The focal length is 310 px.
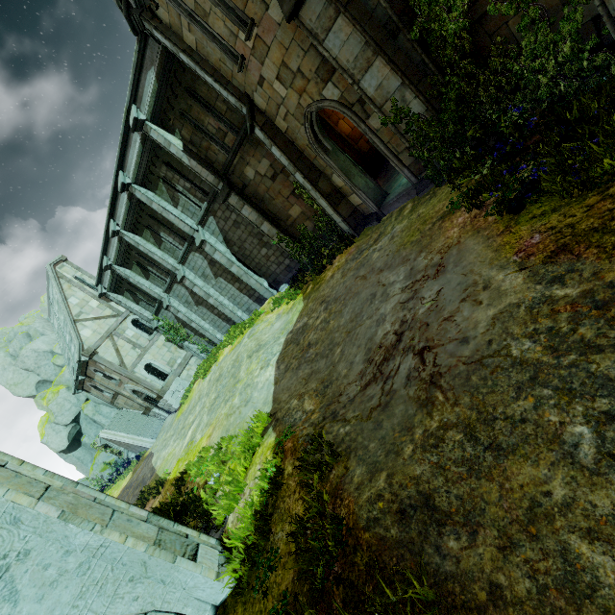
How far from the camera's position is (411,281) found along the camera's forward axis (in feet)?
20.6

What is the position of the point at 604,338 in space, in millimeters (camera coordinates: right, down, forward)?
(2728, 286, 2820)

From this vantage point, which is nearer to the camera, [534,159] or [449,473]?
[449,473]

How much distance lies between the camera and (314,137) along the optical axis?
968cm

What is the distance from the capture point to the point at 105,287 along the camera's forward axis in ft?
76.1

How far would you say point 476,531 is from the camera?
9.01 ft

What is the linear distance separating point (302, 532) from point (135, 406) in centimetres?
2761

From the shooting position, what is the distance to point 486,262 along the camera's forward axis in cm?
475

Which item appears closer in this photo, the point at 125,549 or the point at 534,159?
the point at 125,549

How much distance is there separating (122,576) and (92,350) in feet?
69.3

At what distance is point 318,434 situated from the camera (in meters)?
5.04

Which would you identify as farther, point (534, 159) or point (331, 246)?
point (331, 246)

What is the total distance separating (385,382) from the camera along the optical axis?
16.4 ft

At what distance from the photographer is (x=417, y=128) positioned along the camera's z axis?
7473 millimetres

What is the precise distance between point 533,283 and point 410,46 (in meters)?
6.51

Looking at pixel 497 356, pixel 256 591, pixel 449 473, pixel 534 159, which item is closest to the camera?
pixel 449 473

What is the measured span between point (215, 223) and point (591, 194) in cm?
1512

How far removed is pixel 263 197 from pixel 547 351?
43.0 feet

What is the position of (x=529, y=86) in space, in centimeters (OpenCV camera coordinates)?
(441, -438, 610)

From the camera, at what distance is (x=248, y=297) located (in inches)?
749

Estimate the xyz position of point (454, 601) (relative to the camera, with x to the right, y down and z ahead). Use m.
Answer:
(1.14, 2.28, 2.39)

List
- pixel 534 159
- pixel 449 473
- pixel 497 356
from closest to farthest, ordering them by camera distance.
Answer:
pixel 449 473
pixel 497 356
pixel 534 159

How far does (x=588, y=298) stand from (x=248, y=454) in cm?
640
